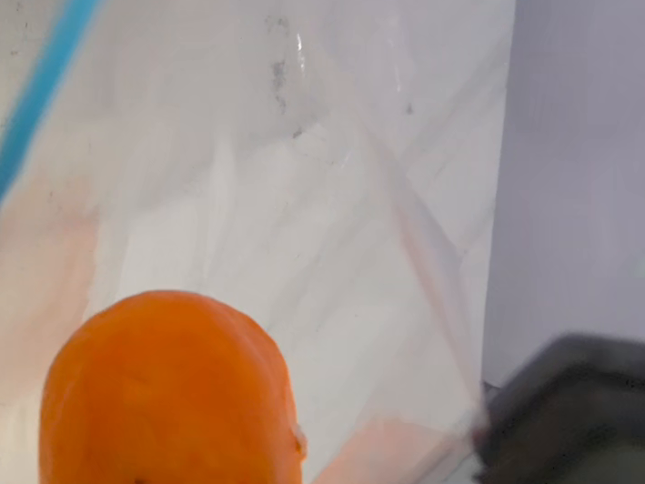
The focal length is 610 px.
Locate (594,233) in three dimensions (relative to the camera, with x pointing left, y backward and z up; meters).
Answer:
(-0.250, -0.684, 0.006)

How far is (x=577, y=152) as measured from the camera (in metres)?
0.675

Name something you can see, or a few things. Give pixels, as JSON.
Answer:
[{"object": "clear zip-top bag", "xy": [299, 121]}]

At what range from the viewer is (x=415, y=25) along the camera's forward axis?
1.548 feet

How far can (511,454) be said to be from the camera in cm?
6.3

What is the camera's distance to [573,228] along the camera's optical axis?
27.20 inches

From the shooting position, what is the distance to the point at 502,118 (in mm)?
656

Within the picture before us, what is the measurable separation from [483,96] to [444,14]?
114mm

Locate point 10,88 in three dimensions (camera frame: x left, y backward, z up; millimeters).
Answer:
(116, -210, 54)

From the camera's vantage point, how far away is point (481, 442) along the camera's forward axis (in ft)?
0.219

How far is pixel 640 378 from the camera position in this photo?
0.064 m

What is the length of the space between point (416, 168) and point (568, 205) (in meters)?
0.245

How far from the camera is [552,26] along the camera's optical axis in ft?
2.171
